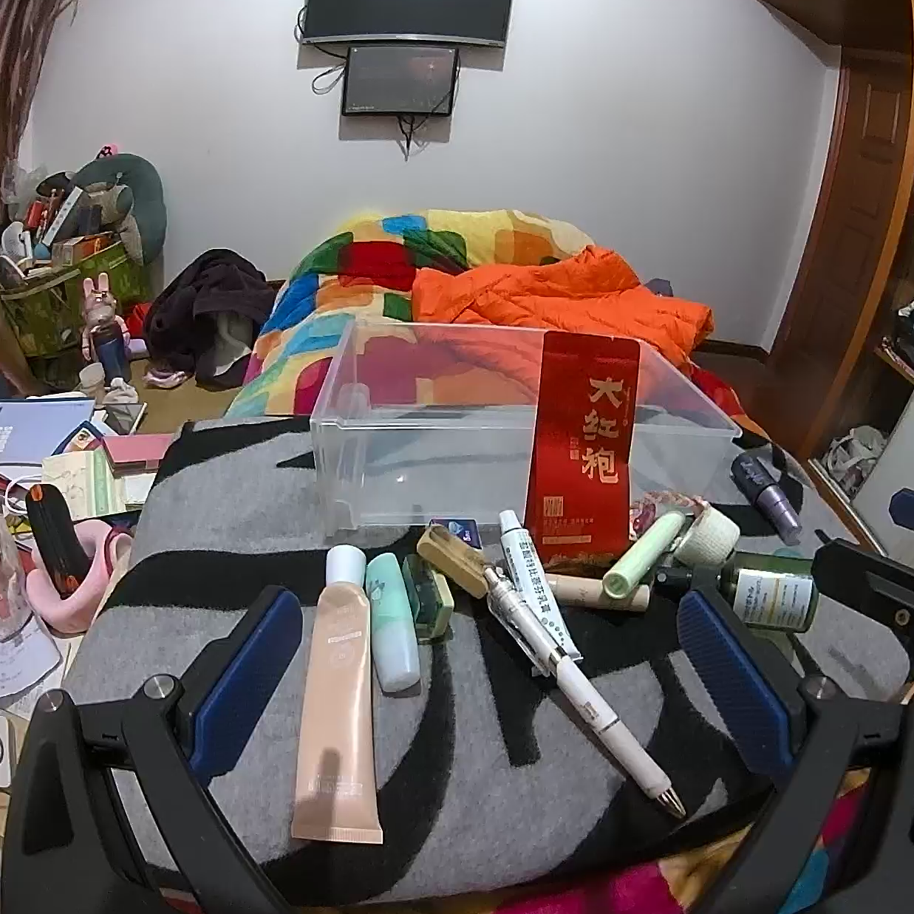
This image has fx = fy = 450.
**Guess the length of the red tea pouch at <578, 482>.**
11.7 cm

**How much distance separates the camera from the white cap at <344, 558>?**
21.3 cm

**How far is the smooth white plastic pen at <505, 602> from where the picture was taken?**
19.7 cm

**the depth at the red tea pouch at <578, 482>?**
23.1 cm

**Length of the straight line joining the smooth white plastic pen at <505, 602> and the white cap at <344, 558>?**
8.2 cm

